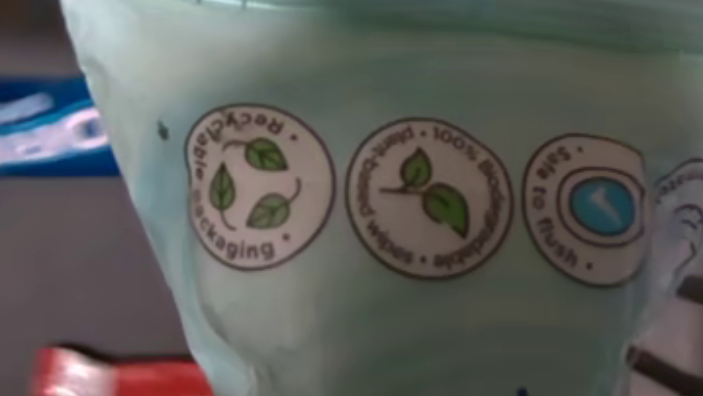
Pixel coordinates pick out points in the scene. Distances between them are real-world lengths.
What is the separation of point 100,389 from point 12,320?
56mm

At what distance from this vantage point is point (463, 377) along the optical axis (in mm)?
63

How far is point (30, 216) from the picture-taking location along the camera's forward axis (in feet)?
1.088

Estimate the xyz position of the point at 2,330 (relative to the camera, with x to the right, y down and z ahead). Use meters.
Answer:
(-0.174, 0.066, 0.324)

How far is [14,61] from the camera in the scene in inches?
12.93

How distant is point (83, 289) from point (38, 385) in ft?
0.169

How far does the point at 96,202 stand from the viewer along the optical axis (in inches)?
13.58

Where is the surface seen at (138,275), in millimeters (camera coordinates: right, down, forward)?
(-116, 42, 352)

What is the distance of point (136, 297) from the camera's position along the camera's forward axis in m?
0.351

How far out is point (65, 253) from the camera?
1.108 ft

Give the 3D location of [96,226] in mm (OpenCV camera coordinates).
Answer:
(-135, 15, 344)

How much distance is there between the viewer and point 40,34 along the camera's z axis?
326mm

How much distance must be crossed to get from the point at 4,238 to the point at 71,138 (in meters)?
0.063

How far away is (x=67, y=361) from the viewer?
0.329 metres

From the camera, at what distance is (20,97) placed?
12.29 inches
